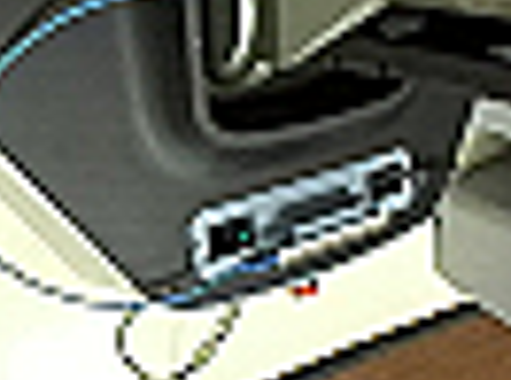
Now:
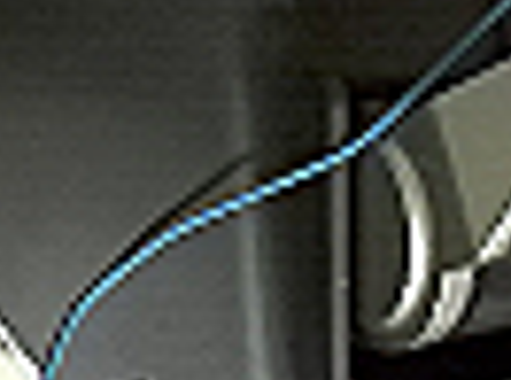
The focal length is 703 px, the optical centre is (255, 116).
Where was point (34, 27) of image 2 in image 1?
out of view
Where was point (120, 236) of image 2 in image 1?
[18, 11]
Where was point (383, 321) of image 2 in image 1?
[225, 66]
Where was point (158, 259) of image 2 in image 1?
[51, 32]
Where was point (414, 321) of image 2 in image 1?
[247, 63]
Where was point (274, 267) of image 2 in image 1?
[145, 35]
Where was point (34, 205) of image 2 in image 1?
out of view
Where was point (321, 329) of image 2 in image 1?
[183, 78]
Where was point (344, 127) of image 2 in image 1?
out of view
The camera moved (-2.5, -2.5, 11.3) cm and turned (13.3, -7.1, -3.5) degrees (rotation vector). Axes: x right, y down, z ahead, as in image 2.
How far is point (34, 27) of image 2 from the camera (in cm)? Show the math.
Match in image 1: out of view, so can't triangulate
Depth ≈ 35.0 cm
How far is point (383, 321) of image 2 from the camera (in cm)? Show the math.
Match in image 1: (225, 66)
Lens distortion: small
Corrected for the turn = (225, 66) rotated by (-13.3, 7.1, 3.5) degrees = (311, 231)
Disparity in y = 231 - 321 = -90 px
Pixels from centre = 231 - 116 = 115 px
Depth = (focal length * move down - pixels from centre * move ahead) / disparity = (703 * (-2.5) - 115 * 11.3) / (-90) = (-1757.5 - 1299.5) / (-90) = -3057 / (-90) = 34.0 cm
